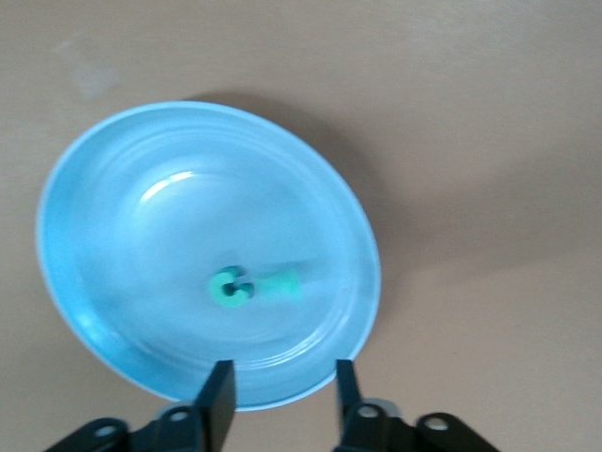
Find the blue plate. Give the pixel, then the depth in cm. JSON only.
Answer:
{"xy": [107, 191], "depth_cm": 22.2}

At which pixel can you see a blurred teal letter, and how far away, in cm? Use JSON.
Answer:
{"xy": [284, 287], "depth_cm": 23.8}

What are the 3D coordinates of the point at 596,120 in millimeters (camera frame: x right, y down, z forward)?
(149, -53, 191)

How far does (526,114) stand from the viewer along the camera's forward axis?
194 millimetres

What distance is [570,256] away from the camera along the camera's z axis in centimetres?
21.8

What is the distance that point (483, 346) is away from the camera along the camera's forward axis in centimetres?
24.6

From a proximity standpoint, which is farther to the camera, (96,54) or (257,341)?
(257,341)

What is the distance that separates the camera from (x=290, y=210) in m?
0.217

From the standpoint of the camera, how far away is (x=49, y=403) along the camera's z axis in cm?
31.1

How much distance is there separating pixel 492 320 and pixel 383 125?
0.140m

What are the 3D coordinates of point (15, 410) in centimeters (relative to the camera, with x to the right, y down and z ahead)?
(-23.6, 15.3, 31.8)

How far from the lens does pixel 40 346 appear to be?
0.289 meters

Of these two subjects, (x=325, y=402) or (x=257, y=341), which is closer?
(x=257, y=341)

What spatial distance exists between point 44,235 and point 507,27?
0.267 meters

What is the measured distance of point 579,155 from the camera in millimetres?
198

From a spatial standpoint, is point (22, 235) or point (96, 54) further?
point (22, 235)

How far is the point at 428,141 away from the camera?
20.4cm

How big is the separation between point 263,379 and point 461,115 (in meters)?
0.203
